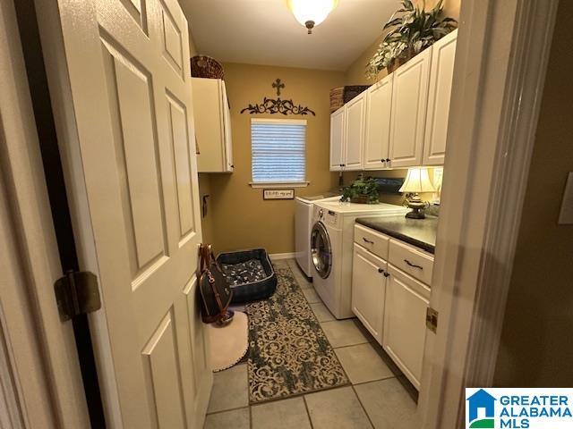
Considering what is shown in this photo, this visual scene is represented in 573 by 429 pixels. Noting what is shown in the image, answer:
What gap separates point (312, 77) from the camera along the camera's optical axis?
338 centimetres

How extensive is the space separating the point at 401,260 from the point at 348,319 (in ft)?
3.38

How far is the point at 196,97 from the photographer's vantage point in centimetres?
211

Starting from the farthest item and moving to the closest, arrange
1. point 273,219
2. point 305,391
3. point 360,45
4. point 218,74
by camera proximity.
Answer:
point 273,219 → point 360,45 → point 218,74 → point 305,391

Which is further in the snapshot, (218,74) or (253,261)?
(253,261)

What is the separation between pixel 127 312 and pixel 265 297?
2.07 metres

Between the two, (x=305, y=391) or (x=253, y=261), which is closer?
(x=305, y=391)

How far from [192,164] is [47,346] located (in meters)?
0.92

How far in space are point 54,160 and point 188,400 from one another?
1.06 metres

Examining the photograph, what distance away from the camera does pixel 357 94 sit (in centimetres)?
268

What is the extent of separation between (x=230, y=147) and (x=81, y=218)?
8.72 feet

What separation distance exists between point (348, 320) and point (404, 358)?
2.44ft

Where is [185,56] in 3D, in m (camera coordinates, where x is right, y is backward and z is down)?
(-0.49, -1.14, -0.77)

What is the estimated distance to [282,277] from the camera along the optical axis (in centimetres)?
307

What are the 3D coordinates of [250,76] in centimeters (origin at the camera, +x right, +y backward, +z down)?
(-50, -323, -190)

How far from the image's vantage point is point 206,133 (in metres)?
2.15

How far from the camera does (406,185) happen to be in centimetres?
186

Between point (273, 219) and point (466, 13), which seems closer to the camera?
point (466, 13)

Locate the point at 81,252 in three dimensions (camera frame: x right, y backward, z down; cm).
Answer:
(-40, -46, 7)

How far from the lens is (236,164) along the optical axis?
11.1 feet

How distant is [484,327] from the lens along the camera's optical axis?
526mm

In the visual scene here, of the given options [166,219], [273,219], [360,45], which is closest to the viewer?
[166,219]

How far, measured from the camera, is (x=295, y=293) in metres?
2.64
